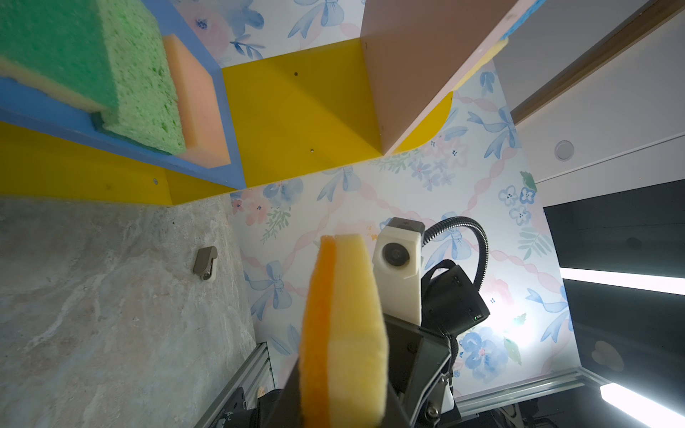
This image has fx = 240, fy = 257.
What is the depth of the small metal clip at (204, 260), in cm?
45.8
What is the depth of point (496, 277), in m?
0.738
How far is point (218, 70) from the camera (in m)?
0.404
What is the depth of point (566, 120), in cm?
163.9
